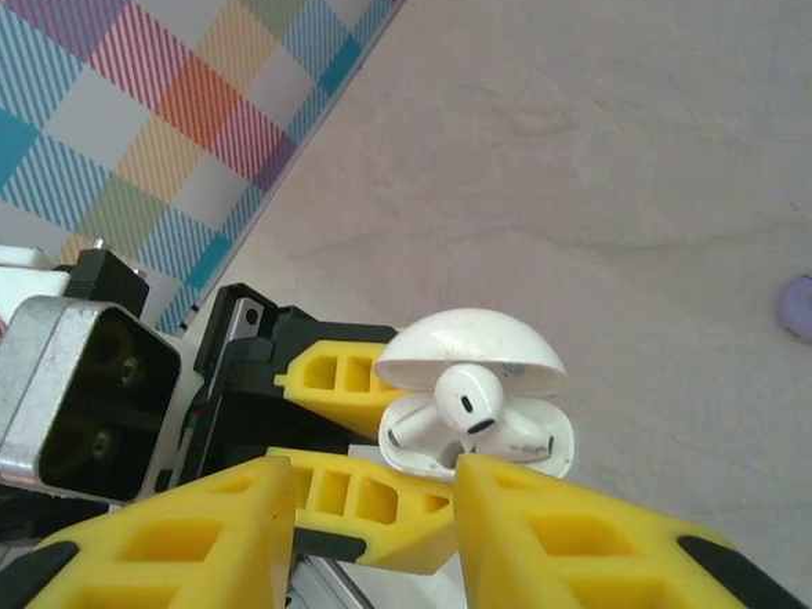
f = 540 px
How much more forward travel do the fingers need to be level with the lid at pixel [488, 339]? 1.5 inches
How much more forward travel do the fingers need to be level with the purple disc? 9.9 inches
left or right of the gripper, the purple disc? Right
